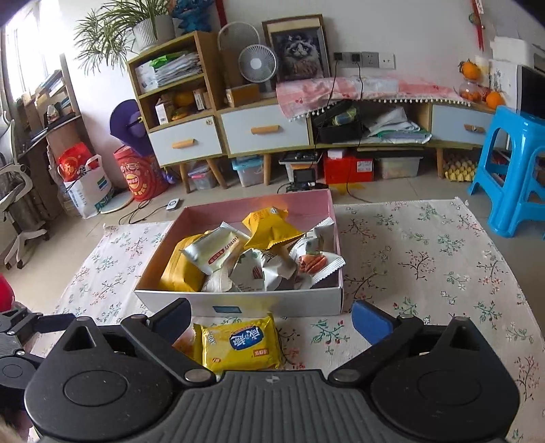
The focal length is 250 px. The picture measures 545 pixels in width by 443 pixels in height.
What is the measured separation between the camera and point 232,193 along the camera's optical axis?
1.21m

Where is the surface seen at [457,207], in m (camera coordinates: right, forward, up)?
(0.325, 0.359, 0.059)

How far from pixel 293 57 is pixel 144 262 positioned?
1.12 m

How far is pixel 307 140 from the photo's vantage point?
1.01m

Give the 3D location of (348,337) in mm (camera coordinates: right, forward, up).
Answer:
(76, 238, -99)

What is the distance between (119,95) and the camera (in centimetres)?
115.6

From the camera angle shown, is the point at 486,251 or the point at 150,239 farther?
the point at 150,239

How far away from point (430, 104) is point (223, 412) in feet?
3.82

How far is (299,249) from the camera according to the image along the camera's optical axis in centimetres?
27.4

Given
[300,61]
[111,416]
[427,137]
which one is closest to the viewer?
[111,416]

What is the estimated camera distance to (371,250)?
12.92 inches

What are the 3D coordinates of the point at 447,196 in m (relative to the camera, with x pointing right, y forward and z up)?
(0.767, 0.913, 0.198)

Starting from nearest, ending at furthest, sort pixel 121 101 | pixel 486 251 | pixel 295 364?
1. pixel 295 364
2. pixel 486 251
3. pixel 121 101

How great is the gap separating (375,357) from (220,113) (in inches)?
43.56

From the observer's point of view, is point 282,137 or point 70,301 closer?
point 70,301

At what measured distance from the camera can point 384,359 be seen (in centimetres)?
6.2

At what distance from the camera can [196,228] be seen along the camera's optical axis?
0.43 meters

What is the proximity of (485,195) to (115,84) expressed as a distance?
2.12 metres

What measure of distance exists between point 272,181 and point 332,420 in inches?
48.41

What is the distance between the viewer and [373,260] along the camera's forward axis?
31.3 centimetres

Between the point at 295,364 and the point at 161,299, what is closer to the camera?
the point at 295,364

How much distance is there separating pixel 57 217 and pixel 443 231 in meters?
2.52

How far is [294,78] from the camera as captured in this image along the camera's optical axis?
1044 mm
